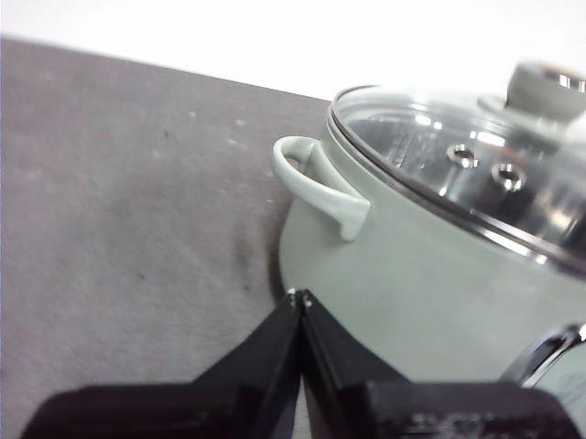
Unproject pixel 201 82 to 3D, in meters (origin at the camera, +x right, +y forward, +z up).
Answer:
(-0.155, 0.660, 0.218)

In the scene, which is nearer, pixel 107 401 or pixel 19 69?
pixel 107 401

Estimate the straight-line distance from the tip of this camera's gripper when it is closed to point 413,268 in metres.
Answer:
0.09

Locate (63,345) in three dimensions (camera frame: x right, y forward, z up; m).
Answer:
(-0.131, 0.231, -0.069)

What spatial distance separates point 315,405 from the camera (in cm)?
9.8

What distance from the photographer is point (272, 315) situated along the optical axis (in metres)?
0.11

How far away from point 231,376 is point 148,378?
6.90 inches

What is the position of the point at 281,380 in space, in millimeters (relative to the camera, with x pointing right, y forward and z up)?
(-4, 89, -34)

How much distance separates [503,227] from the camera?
175 mm

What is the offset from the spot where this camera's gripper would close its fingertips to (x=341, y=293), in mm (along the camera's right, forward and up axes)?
(24, 106, -15)

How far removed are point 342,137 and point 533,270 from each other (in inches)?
4.72

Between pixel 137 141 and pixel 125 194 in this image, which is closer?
pixel 125 194

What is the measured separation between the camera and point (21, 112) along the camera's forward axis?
42.7 cm

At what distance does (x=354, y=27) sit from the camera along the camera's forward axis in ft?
2.34

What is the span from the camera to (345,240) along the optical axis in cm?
23.2

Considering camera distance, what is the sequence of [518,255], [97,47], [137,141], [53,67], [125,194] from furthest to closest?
[97,47] → [53,67] → [137,141] → [125,194] → [518,255]

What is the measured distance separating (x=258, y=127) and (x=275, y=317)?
1.603 feet

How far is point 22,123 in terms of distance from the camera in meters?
0.41

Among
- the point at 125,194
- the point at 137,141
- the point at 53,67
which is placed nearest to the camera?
the point at 125,194

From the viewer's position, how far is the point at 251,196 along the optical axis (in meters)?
0.42

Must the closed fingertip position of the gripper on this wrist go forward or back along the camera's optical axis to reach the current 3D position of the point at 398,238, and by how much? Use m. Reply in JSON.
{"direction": "forward", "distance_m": 0.075}

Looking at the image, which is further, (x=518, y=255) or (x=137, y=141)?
(x=137, y=141)

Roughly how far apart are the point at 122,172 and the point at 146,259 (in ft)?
0.41

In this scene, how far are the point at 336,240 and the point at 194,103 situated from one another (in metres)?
0.42

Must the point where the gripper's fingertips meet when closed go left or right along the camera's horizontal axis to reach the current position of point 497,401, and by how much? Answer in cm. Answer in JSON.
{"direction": "right", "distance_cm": 2.5}

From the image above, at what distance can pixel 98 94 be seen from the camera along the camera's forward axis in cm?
51.7

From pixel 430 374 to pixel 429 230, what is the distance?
2.98 inches
